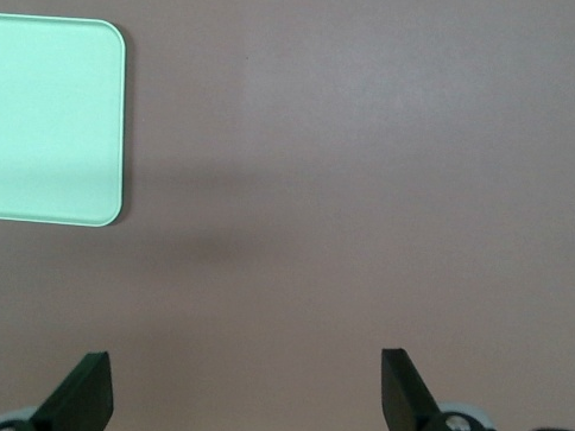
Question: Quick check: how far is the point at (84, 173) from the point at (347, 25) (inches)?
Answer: Around 15.3 inches, point to point.

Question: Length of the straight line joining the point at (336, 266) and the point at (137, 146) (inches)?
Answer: Best guess: 12.1 inches.

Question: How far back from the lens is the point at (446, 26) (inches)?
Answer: I'd estimate 21.9 inches.

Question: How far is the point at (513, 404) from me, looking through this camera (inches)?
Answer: Roughly 25.9 inches.

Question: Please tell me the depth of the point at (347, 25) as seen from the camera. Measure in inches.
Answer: About 22.0 inches from the camera.

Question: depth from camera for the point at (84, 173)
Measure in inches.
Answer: About 23.6 inches from the camera.

